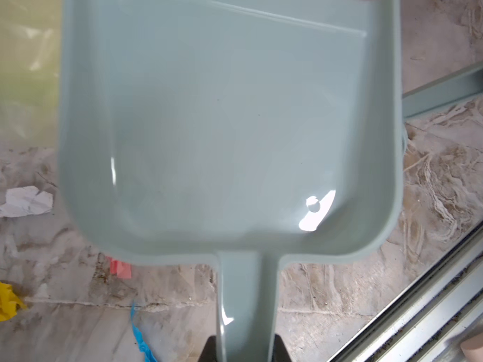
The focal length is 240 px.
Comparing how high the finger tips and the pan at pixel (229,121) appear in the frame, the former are lower.
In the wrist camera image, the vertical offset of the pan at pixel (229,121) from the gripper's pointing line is 76mm up.
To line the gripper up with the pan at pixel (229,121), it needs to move 4mm left.
